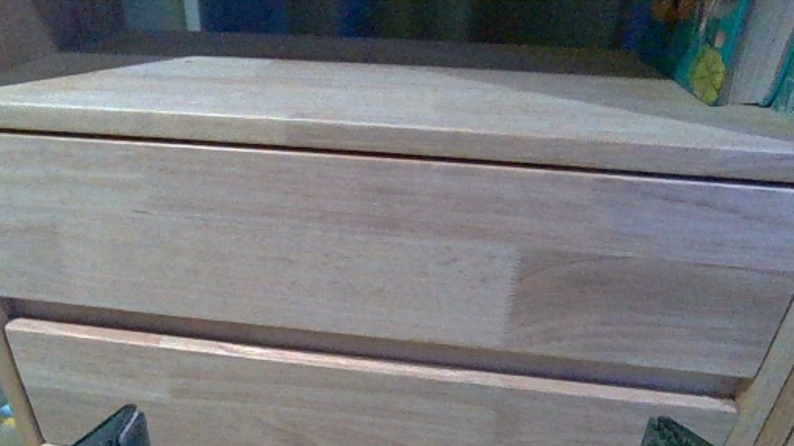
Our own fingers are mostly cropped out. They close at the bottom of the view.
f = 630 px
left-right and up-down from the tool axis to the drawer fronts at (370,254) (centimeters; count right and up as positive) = 1.2, -10.4
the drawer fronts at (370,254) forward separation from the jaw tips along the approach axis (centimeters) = 28.3
